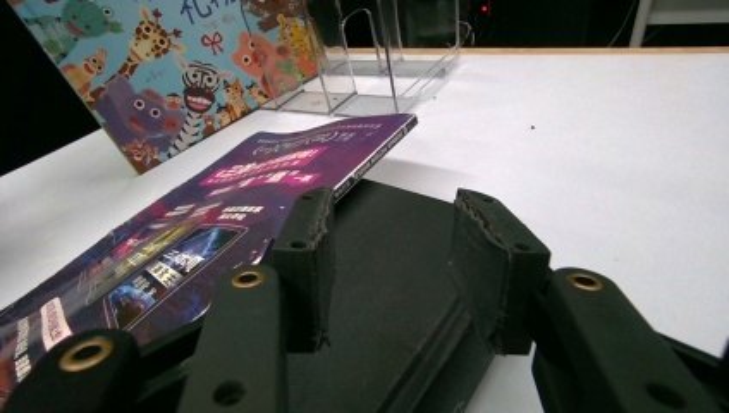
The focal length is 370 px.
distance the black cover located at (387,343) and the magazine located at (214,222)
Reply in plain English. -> roughly 12.2 centimetres
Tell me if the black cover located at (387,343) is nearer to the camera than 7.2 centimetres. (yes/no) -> No
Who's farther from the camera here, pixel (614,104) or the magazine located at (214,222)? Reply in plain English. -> Pixel (614,104) is deeper.
